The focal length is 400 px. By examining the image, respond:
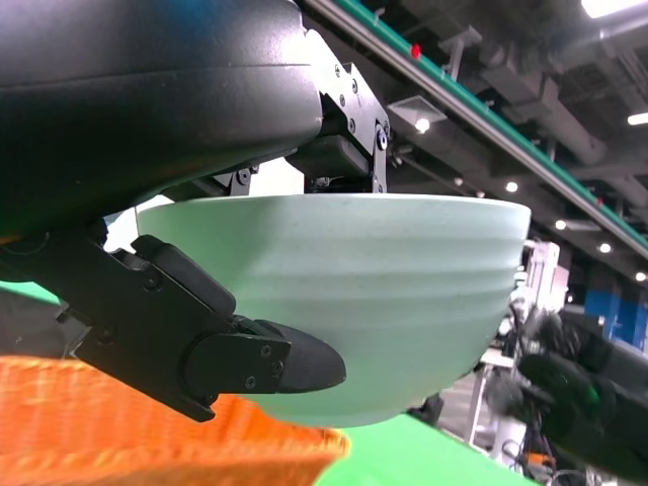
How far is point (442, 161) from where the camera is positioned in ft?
17.543

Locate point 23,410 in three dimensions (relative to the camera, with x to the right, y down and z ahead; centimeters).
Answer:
(-25.0, 13.5, 31.8)

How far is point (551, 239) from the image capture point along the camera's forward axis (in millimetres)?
6345

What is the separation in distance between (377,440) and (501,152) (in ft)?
16.831

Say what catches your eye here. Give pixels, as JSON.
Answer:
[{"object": "bowl", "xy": [386, 293]}]

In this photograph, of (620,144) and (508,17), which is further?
(620,144)

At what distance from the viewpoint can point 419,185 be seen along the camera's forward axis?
5.916m

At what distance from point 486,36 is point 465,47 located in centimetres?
21.4

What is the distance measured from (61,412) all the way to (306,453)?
22.1 centimetres

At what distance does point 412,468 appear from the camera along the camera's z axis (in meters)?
0.529

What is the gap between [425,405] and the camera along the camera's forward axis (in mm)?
1789

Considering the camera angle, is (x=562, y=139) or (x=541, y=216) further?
(x=541, y=216)

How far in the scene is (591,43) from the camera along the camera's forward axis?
3076 millimetres

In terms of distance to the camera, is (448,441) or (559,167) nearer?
(448,441)

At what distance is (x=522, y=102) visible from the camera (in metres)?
3.905

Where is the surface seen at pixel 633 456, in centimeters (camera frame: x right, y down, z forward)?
(16.6, 11.6, 21.5)

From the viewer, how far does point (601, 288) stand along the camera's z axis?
6.419 meters

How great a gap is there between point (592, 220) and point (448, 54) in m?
3.649
